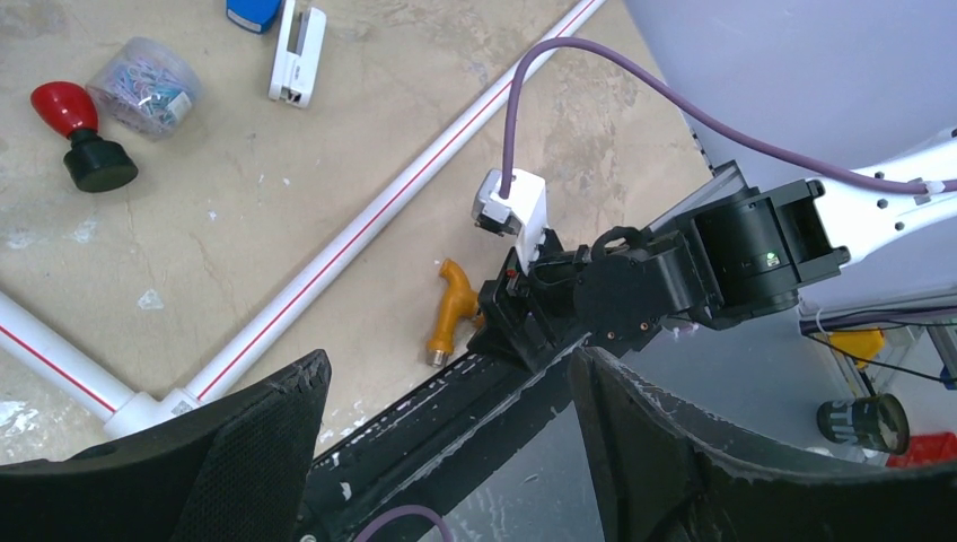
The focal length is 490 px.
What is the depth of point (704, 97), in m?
0.798
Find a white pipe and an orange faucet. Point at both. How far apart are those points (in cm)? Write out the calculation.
White pipe: pixel (31, 341), depth ≈ 31.8 cm
Orange faucet: pixel (459, 299), depth ≈ 49.2 cm
Offset in the image plane ≈ 27.6 cm
Depth offset = 49.2 - 31.8 = 17.4 cm
Total distance = √(offset in the image plane² + depth offset²) = √(27.6² + 17.4²) = 32.6 cm
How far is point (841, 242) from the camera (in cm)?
30.0
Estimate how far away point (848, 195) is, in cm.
30.0
